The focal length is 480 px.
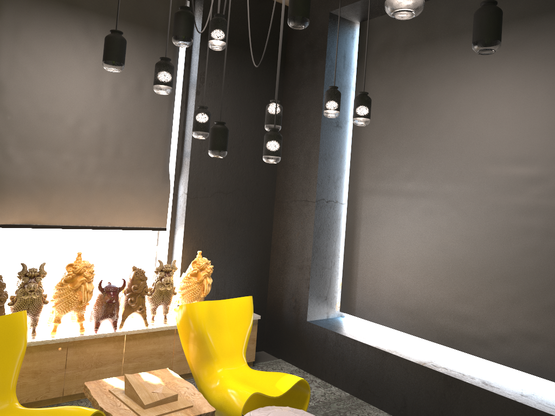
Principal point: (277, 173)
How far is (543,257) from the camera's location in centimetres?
354

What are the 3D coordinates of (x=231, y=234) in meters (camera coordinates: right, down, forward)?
(-0.49, 0.65, 5.09)

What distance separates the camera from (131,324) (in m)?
4.17

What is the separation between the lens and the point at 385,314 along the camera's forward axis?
4.62m

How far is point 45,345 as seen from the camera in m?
3.62

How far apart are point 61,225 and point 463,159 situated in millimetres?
3570

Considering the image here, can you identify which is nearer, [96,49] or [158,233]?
[96,49]

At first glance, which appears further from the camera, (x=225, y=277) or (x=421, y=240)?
(x=225, y=277)

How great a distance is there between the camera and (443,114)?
4317mm

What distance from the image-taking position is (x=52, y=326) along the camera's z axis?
3925 millimetres

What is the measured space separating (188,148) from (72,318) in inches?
73.6

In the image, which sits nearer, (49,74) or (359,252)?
(49,74)

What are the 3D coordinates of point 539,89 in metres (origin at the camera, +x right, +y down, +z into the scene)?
(2.01, -0.65, 3.67)

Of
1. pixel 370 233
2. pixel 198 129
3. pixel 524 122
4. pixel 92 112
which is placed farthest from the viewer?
pixel 370 233

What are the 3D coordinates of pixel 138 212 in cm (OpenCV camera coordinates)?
(-136, 38, 469)

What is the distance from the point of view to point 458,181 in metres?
4.14

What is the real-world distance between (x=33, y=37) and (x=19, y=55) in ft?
0.67

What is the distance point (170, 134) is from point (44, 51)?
4.52 ft

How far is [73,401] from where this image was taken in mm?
3772

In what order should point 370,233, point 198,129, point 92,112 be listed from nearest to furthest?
1. point 198,129
2. point 92,112
3. point 370,233

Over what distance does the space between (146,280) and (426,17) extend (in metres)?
3.53

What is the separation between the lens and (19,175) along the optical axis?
13.2 ft

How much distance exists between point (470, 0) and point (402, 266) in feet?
8.08
